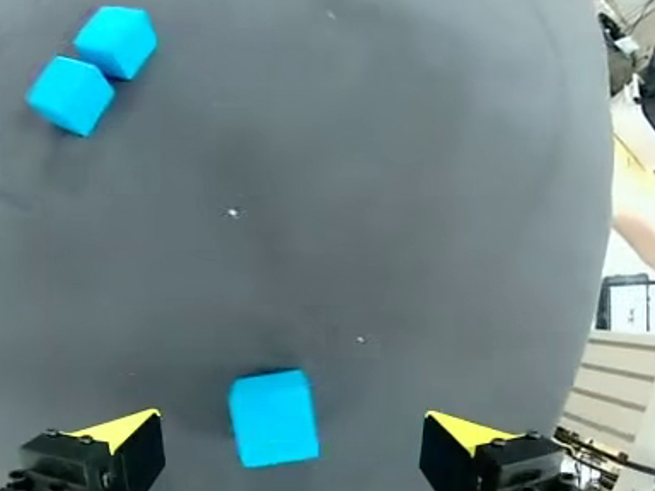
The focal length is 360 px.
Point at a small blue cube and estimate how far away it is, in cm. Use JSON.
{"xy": [275, 418], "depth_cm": 12.6}
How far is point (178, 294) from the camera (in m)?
0.156
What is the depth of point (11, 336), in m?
0.149
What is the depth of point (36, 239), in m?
0.153
